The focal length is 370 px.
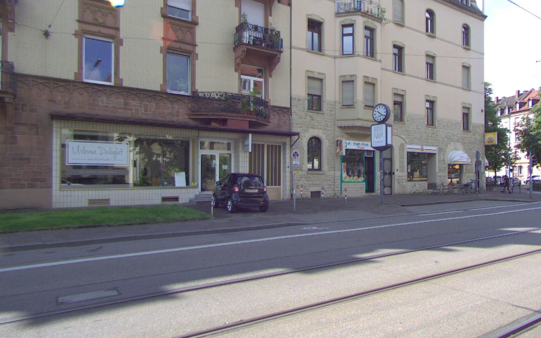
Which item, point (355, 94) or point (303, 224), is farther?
point (355, 94)

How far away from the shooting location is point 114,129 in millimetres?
16520

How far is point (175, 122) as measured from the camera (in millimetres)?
16694

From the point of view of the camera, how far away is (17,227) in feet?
31.8

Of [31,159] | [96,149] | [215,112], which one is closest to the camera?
[31,159]

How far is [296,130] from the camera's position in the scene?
66.1ft

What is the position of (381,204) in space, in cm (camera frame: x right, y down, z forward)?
(550, 170, 1775)

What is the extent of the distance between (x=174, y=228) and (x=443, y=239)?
23.2 feet

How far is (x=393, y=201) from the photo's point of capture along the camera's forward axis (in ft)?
63.3

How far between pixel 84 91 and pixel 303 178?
39.1 ft

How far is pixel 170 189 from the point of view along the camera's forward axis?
1749 centimetres

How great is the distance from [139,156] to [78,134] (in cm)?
418

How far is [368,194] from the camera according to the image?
22782 mm

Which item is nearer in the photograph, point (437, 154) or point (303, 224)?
point (303, 224)

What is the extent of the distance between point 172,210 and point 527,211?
1447 cm

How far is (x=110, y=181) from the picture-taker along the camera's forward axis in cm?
1607

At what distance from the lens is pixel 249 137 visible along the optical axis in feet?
64.5

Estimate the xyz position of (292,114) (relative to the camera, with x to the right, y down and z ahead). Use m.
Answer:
(1.30, -3.04, 21.19)

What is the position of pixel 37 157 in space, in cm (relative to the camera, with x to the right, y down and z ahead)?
(-910, -42, 1482)

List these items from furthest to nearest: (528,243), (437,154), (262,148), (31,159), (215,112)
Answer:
(437,154)
(262,148)
(215,112)
(31,159)
(528,243)

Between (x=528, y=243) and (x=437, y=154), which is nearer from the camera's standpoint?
(x=528, y=243)

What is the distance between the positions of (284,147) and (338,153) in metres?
3.95

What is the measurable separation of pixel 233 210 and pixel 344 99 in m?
11.8
